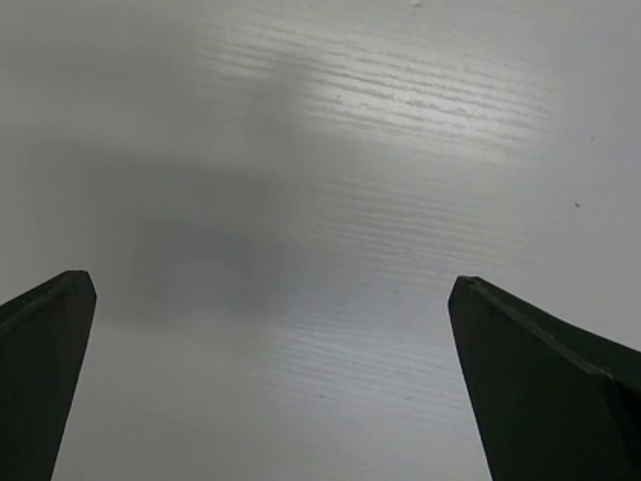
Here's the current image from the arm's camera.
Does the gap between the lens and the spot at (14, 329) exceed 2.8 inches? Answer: Yes
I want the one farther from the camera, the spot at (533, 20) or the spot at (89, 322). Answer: The spot at (533, 20)
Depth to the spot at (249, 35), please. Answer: 10.2 inches
